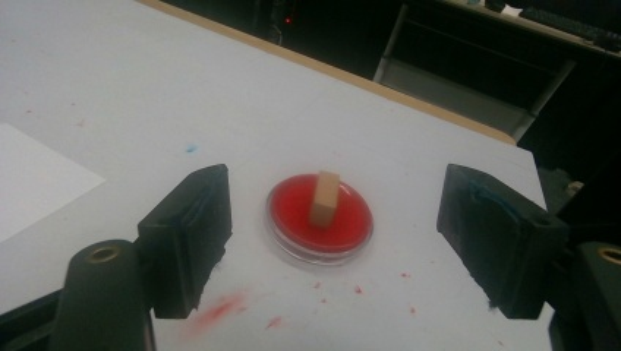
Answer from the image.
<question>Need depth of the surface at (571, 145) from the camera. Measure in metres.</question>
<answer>1.439 m</answer>
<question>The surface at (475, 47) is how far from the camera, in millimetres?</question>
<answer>1411 mm</answer>
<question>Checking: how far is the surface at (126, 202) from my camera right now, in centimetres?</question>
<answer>21.8 cm</answer>
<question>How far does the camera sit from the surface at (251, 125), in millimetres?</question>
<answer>328 mm</answer>
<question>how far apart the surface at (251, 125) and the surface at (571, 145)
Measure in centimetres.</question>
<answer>167.8 cm</answer>
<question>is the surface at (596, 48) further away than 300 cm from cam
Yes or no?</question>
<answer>No</answer>
